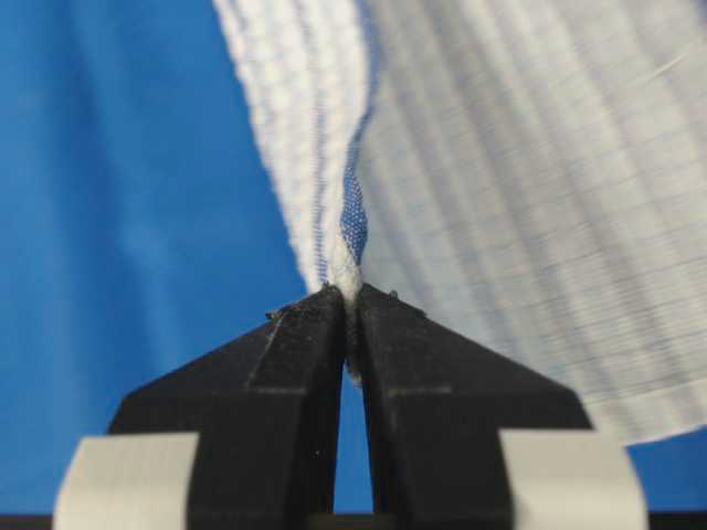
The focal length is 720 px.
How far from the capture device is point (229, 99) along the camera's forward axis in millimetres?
326

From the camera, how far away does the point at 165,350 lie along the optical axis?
0.297 m

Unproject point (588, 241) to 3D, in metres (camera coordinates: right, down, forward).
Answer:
(0.093, -0.013, 0.280)

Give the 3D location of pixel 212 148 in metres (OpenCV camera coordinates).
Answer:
(-0.061, -0.057, 0.321)

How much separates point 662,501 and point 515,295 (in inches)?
3.50

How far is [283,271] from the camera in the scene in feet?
0.979

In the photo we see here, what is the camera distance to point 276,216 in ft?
1.003

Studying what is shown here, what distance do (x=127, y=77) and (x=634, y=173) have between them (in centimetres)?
23.1

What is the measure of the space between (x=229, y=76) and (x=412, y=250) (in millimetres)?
120

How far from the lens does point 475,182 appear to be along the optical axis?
0.295 meters

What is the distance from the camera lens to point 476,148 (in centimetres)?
29.9

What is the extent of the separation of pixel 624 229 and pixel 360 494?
0.471 feet

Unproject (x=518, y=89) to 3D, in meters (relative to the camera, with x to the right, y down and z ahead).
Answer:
(0.072, -0.079, 0.304)

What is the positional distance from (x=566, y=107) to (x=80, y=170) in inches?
8.53

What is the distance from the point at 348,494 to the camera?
26.6cm

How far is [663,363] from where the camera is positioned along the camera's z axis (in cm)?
26.2

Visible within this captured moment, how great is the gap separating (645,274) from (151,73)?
0.772ft

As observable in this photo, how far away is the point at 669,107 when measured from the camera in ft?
0.961
